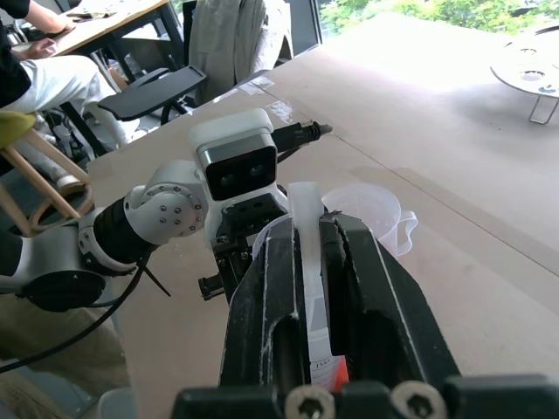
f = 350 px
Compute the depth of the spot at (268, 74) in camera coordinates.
Approx. 80.0cm
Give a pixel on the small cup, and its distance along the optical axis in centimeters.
(372, 213), 34.1cm
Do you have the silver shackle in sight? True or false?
False
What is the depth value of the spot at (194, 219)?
Approx. 30.3cm
